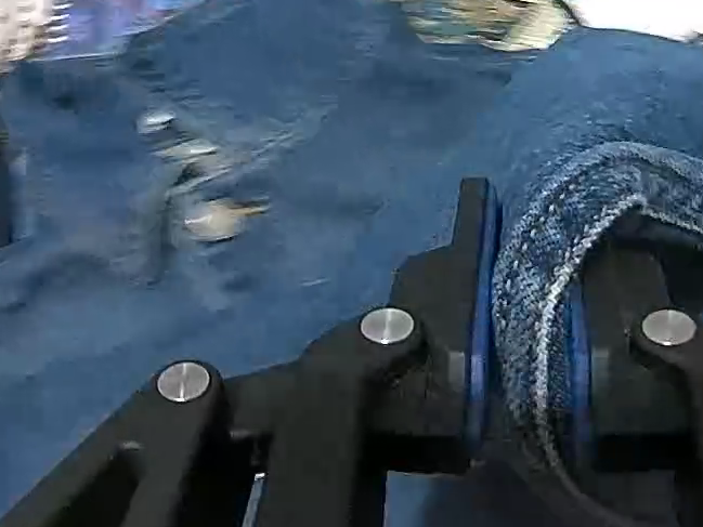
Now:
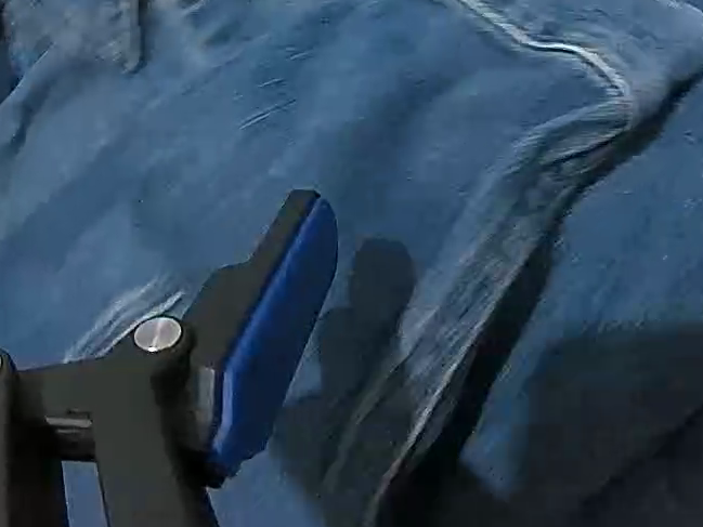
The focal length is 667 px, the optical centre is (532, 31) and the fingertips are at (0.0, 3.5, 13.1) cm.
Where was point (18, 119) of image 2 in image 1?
[20, 290]
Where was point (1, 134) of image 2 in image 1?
[0, 296]
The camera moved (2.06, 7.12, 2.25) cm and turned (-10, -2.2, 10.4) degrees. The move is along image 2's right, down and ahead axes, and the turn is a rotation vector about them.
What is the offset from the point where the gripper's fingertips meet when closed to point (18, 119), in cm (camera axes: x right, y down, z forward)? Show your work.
In image 1: (20, 290)
Lens distortion: too large to triangulate
Depth by eye ≈ 20.9 cm
Right of the camera ≈ -20.8 cm
Down from the camera ≈ 3.6 cm
Offset = (right, down, depth) − fingertips = (-20.8, 3.6, 20.9) − (0.0, 3.5, 13.1) = (-20.8, 0.1, 7.8) cm
Between the fingers? no
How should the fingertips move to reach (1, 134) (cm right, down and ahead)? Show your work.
In image 1: (0, 296)
Lens distortion: large, but it has little effect on this depth
Corrected for the turn = (0, 296) rotated by (10, 2.2, -10.4) degrees = (112, 244)
Parallax in x = 112 − 1 = 111 px
Pixels from centre = 112 − 532 = -420 px
Depth = (focal length × move right − pixels from centre × move ahead) ÷ parallax = (667 × 2.06 − (-420) × 2.25) ÷ 111 = (1374.02 − (-945)) ÷ 111 = 2319.02 ÷ 111 = 20.9 cm
Right of the camera ≈ -22.0 cm
Down from the camera ≈ 4.3 cm
Offset = (right, down, depth) − fingertips = (-22.0, 4.3, 20.9) − (0.0, 3.5, 13.1) = (-22.0, 0.8, 7.8) cm
Between the fingers? no
